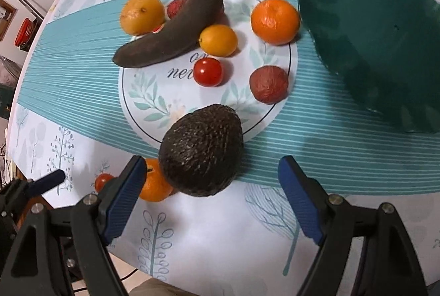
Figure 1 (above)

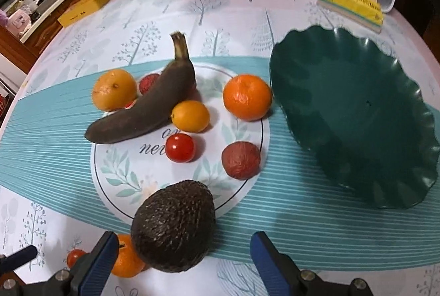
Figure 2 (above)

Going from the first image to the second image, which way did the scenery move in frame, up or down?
down
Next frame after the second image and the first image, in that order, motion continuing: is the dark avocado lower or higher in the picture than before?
higher
